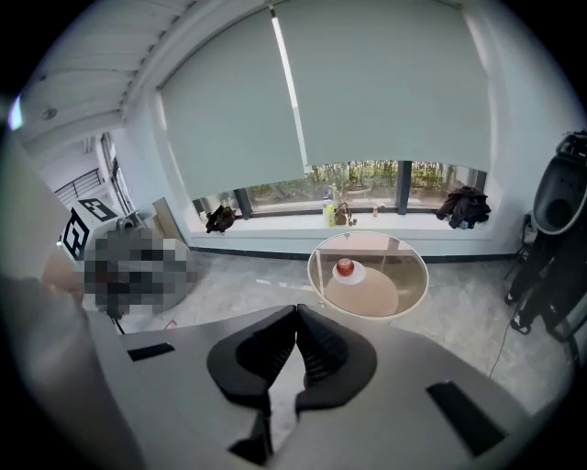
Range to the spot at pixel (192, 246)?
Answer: About 215.6 centimeters.
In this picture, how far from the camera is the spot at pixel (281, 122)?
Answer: Approximately 104.2 centimeters.
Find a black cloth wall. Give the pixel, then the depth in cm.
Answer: There isn't a black cloth wall in this view.
